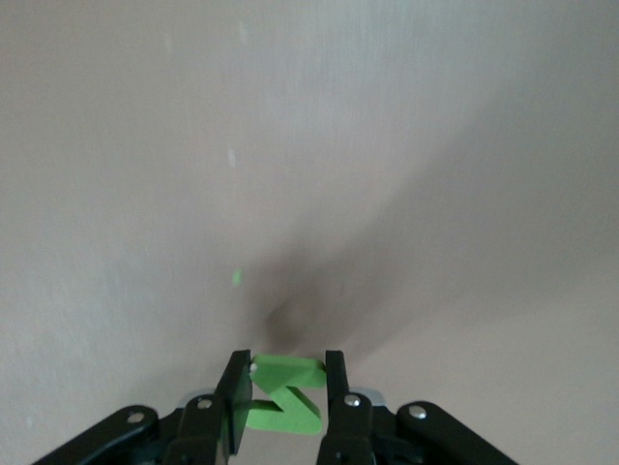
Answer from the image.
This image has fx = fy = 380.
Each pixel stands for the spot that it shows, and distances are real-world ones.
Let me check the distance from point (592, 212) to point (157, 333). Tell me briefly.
Roughly 8.2 inches in a straight line.

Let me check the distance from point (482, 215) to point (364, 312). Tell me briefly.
Roughly 2.7 inches in a straight line.

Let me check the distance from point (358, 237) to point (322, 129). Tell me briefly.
Roughly 2.0 inches in a straight line.

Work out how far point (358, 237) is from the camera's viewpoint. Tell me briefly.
The camera is 6.7 inches from point (358, 237).

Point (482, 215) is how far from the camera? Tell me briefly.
6.7 inches or so.

